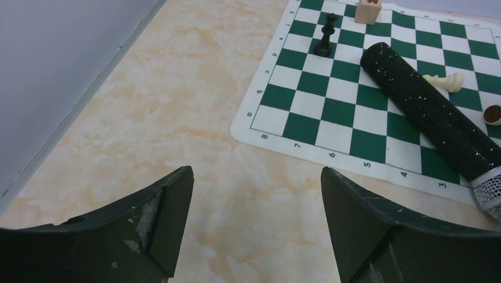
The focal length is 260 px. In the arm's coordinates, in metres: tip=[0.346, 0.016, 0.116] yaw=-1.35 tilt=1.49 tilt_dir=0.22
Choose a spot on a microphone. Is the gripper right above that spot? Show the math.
Microphone: pixel (468, 150)
Going straight down, the gripper lands at: (253, 226)
Offset right in the picture ~ 0.200 m
Offset up in the picture ~ 0.060 m
Picture right, in the arm's axes = (cos(yaw), sin(yaw)) = (cos(-1.35), sin(-1.35)) = (0.219, -0.976)
Picture up, in the arm's axes = (-sin(yaw), cos(yaw)) = (0.976, 0.219)
Move = offset right * picture right + offset up * picture up = 0.200 * (0.219, -0.976) + 0.060 * (0.976, 0.219) = (0.102, -0.182) m
New position = tip + move = (0.346, 0.016) + (0.102, -0.182) = (0.448, -0.166) m
Distance to move = sqrt(0.102**2 + (-0.182)**2) = 0.209 m
Lined up (within 0.02 m)? 0.209 >= 0.02, so no
